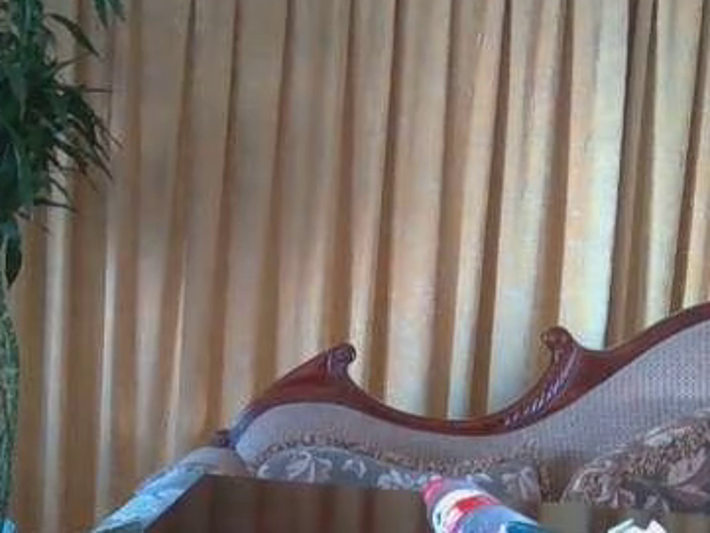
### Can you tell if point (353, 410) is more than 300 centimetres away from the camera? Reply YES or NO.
NO

